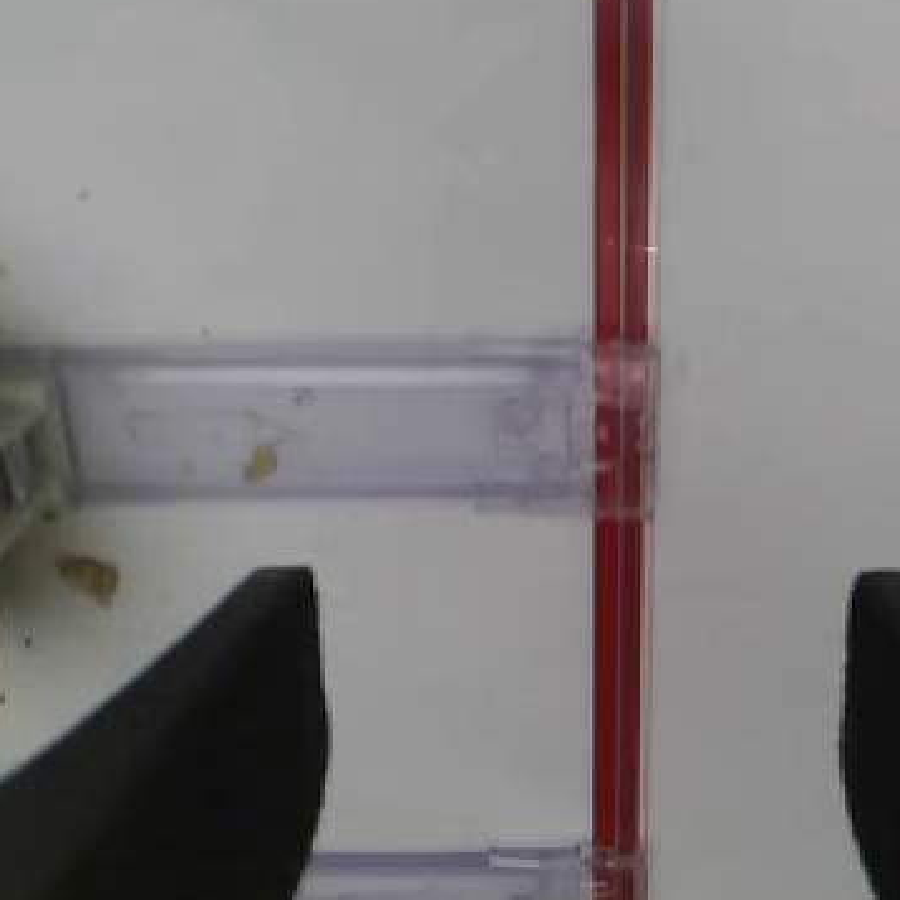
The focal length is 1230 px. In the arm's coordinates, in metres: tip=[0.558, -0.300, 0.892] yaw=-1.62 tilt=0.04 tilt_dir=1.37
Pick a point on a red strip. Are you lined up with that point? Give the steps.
Red strip: at (626, 139)
Spot straight below the gripper: (609, 266)
Gap right in the image ≈ 0.003 m
Gap up in the image ≈ 0.025 m
Image right, in the arm's axes = (cos(yaw), sin(yaw)) = (cos(-1.62), sin(-1.62)) = (-0.049, -0.999)
Image up, in the arm's axes = (-sin(yaw), cos(yaw)) = (0.999, -0.049)
Move = gap right * image right + gap up * image up = 0.003 * (-0.049, -0.999) + 0.025 * (0.999, -0.049) = (0.025, -0.004) m
Goal = tip + move = (0.558, -0.300) + (0.025, -0.004) = (0.583, -0.304) m
Distance to move = sqrt(0.025^2 + (-0.004)^2) = 0.025 m
Lined up (within 0.02 m)? 0.025 >= 0.02, so no
